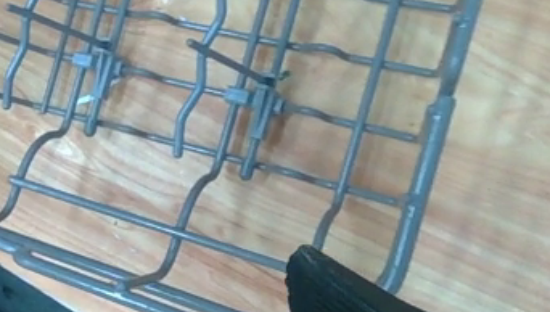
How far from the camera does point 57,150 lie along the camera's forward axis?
1.166ft

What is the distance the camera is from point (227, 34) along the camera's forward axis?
0.343 metres

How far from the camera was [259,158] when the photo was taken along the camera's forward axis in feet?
1.114

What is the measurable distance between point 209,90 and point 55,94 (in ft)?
0.282

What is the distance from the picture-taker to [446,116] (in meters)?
0.230

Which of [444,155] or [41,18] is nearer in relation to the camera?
[444,155]

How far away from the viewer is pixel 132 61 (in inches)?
13.90

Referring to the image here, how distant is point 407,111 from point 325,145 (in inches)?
1.51

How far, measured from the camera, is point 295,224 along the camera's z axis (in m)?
0.334

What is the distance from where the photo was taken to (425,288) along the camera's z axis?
32.4cm

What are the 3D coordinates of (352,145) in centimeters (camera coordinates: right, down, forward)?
(3.2, -0.4, 32.3)

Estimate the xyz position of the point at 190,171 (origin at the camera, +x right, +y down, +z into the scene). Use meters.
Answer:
(-0.043, 0.008, 0.344)

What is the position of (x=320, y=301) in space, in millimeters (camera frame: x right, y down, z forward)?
(8, 26, 129)

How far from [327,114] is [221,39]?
66mm

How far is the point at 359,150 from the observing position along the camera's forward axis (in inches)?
13.12

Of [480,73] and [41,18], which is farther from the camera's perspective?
[41,18]

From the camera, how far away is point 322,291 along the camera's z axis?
0.425ft

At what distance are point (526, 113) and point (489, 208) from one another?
0.043 m

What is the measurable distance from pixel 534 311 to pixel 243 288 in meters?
0.122

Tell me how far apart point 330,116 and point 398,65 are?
0.036 meters

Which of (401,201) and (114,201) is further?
(114,201)
